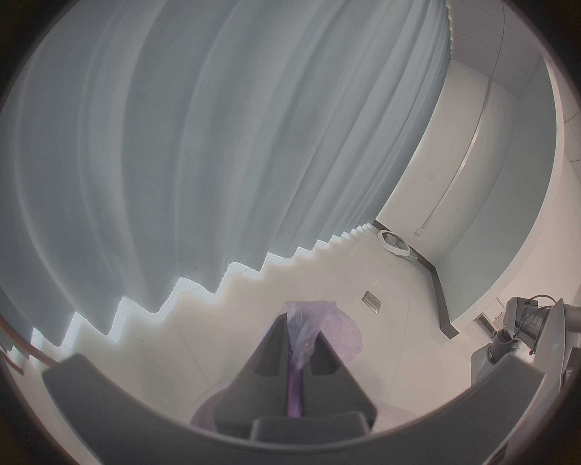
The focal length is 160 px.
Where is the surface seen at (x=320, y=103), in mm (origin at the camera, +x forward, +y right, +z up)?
(315, 74, 318)

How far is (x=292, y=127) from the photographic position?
348mm

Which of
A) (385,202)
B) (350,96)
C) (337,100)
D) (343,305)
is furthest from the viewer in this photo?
(385,202)

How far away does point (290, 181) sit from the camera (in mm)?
422

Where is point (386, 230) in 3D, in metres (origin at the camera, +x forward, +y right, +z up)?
(1.724, 1.174, 0.034)

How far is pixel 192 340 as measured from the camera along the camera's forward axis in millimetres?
373

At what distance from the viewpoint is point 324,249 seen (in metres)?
1.079

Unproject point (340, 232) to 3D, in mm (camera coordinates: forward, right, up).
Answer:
(1128, 371, 1)

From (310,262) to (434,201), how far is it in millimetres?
1610

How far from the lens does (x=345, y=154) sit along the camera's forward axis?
50.3cm

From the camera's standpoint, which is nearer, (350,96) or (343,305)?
(350,96)

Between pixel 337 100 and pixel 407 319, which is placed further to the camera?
pixel 407 319

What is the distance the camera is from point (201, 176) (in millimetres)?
256

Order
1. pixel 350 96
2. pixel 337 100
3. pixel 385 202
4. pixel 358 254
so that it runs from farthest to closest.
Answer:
pixel 385 202, pixel 358 254, pixel 350 96, pixel 337 100

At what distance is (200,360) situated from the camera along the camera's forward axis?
33.8 centimetres

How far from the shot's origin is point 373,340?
0.589 metres

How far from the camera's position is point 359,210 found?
1077 millimetres

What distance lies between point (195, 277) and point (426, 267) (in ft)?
7.431

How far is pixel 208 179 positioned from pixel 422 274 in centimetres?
198.8

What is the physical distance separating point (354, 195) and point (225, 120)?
0.835 metres

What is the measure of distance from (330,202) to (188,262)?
61.0 centimetres

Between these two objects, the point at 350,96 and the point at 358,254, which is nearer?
the point at 350,96

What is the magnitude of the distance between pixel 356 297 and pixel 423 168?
1.582 m
